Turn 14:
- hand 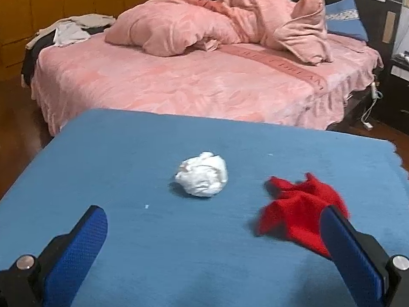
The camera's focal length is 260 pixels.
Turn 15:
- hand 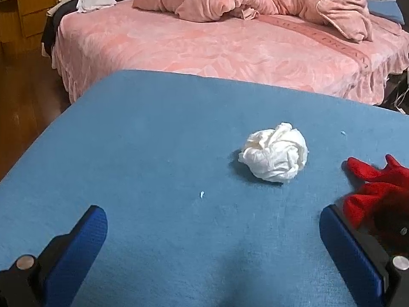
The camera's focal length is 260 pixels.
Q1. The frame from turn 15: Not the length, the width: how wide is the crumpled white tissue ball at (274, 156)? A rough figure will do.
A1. 51 millimetres

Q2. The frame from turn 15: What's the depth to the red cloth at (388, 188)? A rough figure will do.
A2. 177 millimetres

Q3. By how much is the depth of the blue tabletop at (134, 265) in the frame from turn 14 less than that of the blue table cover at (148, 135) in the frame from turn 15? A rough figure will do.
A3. 58 millimetres

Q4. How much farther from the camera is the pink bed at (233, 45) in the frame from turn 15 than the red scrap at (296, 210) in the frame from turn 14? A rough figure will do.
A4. 408 millimetres

